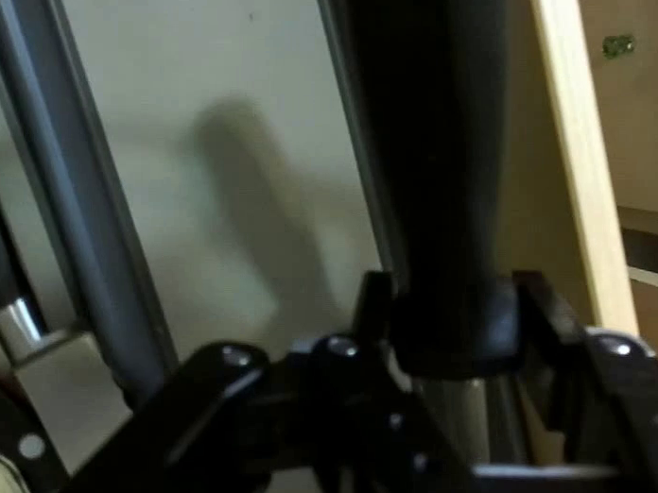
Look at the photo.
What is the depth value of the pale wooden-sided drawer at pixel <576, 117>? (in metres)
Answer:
0.174 m
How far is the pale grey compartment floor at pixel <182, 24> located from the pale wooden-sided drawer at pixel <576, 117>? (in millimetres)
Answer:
131 mm
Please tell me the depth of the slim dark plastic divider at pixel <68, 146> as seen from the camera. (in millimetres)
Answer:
202 mm
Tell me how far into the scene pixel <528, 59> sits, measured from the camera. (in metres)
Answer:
0.176 m
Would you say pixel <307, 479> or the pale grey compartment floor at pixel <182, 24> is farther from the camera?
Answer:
pixel <307, 479>
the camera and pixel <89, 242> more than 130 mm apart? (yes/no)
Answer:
yes
